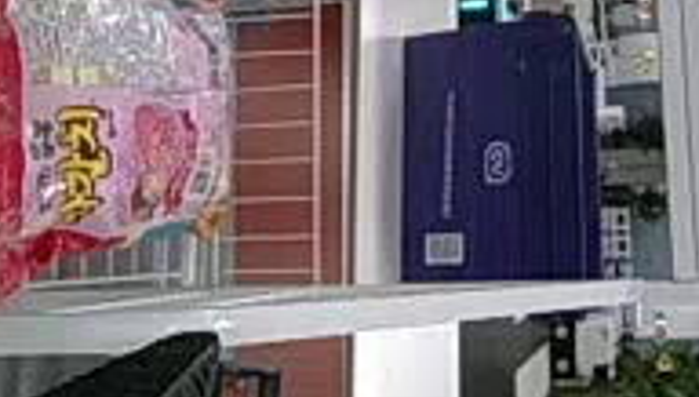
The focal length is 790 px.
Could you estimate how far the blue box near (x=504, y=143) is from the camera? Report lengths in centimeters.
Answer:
About 136.4 centimeters.
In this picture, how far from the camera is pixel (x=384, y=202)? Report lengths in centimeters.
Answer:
It's 138.4 centimeters away.
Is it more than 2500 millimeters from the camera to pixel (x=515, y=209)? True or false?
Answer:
false
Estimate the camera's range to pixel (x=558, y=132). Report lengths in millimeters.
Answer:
Roughly 1320 millimeters from the viewpoint.
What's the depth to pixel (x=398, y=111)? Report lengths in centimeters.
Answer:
Roughly 145.6 centimeters.
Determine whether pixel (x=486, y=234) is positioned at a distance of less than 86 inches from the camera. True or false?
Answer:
true
